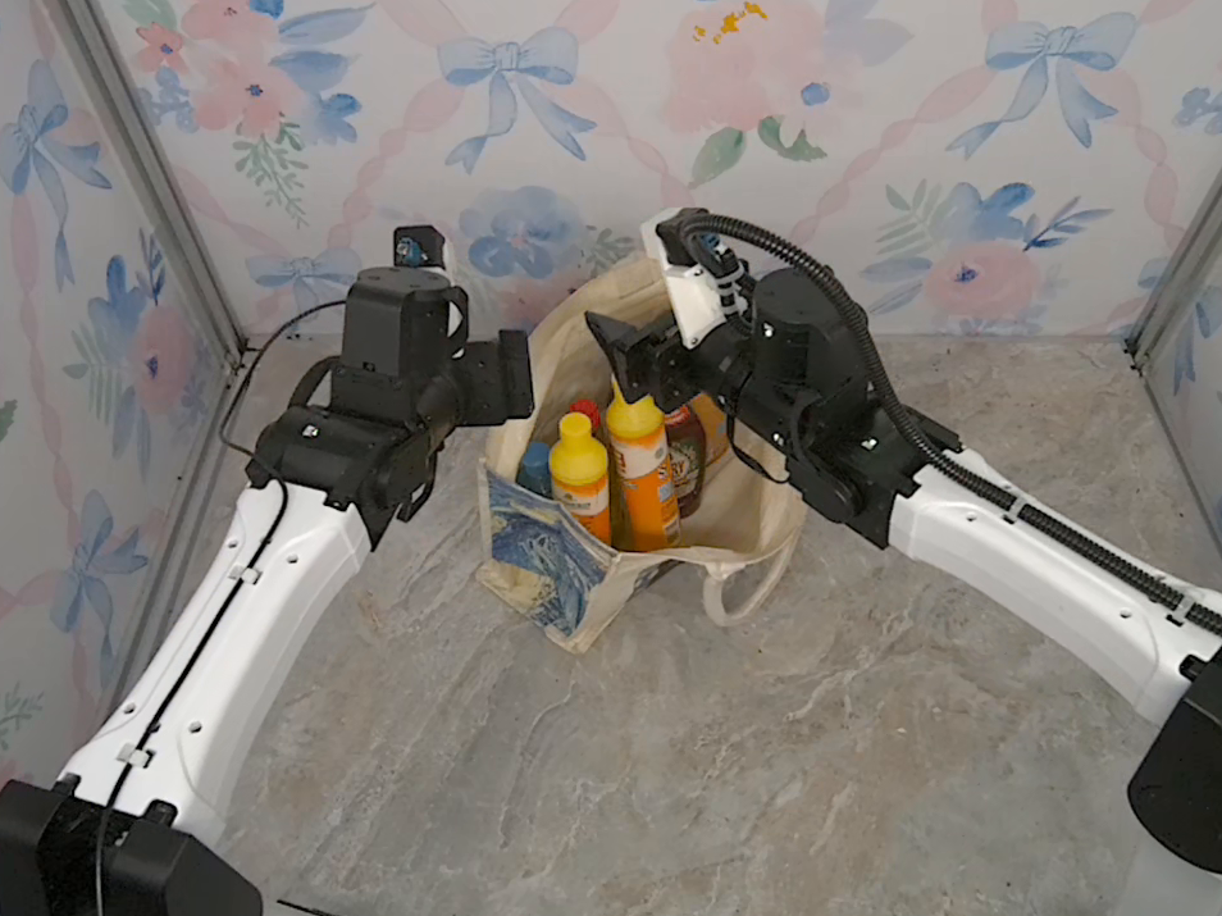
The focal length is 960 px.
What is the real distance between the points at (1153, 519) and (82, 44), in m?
1.215
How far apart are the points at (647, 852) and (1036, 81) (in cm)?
86.3
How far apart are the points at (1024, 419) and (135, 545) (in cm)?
104.0
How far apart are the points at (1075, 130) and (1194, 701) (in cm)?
78.5
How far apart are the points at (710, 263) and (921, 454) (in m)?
0.180
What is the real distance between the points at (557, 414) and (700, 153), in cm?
39.7
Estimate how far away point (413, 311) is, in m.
0.572
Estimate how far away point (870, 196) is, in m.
1.107
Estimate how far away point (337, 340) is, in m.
1.249
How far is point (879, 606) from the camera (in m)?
1.000
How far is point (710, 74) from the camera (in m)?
0.996
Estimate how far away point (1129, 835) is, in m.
0.855
